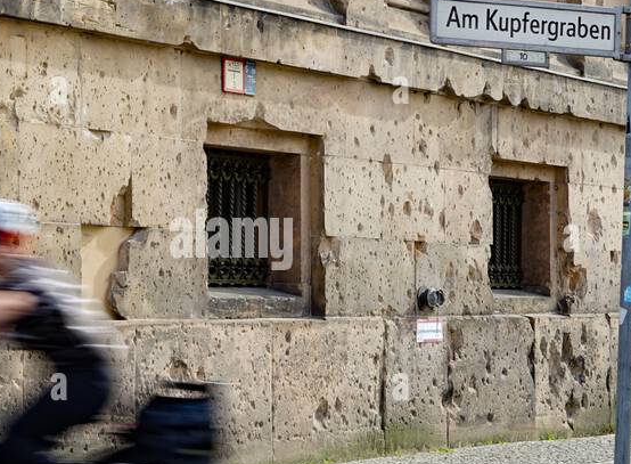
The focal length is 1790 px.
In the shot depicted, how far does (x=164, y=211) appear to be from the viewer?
11.3 m

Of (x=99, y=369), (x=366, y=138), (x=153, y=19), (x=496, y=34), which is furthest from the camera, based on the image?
(x=366, y=138)

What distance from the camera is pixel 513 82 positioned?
48.8ft

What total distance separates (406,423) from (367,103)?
93.6 inches

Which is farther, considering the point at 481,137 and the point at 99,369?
the point at 481,137

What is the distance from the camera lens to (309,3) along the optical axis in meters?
12.9

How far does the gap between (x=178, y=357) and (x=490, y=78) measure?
4583 millimetres

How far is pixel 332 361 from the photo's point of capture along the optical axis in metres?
12.5

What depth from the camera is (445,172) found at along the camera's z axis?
14.0 meters

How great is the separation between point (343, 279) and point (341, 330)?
38cm

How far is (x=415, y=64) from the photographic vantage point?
1366cm

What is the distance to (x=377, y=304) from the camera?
518 inches

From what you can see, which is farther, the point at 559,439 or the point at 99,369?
the point at 559,439

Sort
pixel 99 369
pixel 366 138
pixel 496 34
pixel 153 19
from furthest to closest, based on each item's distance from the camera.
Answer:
pixel 366 138 → pixel 153 19 → pixel 496 34 → pixel 99 369

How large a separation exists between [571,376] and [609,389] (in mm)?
739

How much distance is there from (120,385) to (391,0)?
4.50m

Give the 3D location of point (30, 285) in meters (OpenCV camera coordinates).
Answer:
(-1.14, 0.21, 7.14)

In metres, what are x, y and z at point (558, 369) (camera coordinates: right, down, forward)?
(2.05, 1.16, 15.21)

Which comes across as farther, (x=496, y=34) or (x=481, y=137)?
(x=481, y=137)

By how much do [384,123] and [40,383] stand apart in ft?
13.6

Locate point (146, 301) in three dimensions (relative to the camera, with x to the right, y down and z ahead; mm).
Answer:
(-1050, 431, 11103)

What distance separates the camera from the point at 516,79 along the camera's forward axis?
14919mm

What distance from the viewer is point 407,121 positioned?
13.7 metres
